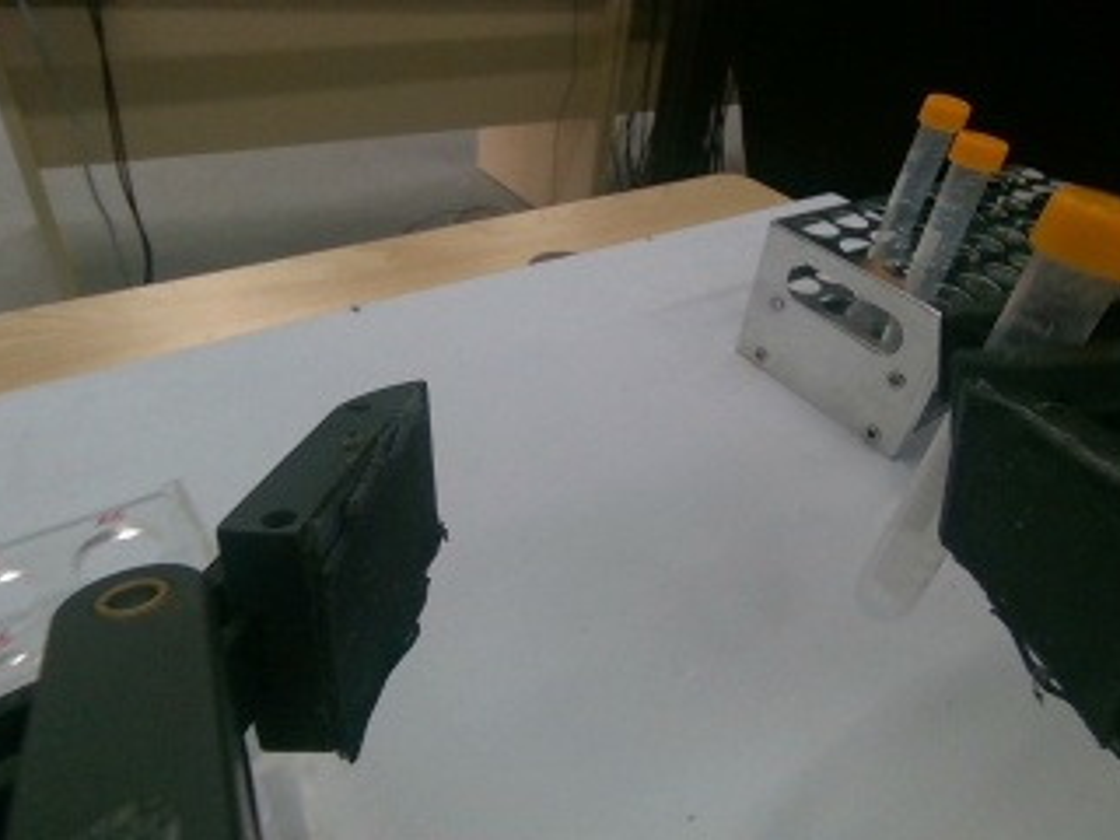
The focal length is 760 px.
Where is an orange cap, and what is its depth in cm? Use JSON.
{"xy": [1100, 232], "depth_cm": 13.8}
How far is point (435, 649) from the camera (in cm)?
23.8
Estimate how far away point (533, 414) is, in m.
0.34
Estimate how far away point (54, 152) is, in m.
1.22
